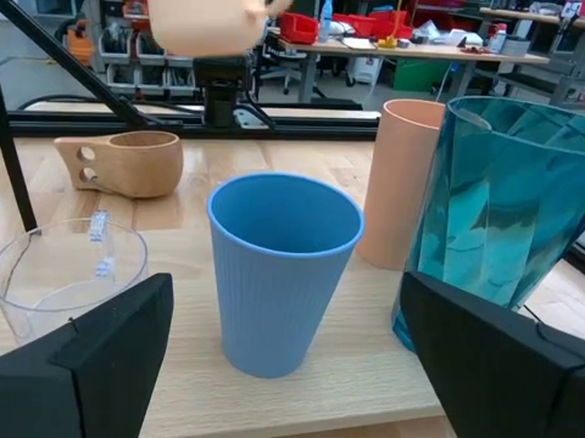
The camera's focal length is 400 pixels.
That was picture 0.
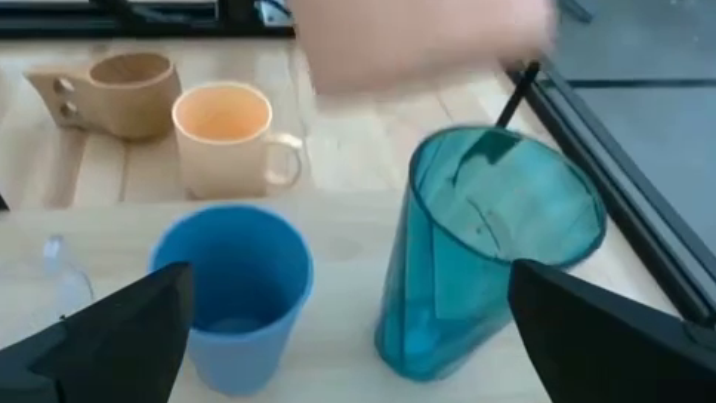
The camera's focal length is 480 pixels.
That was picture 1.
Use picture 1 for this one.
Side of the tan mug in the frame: left.
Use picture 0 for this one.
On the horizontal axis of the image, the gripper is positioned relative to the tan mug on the right.
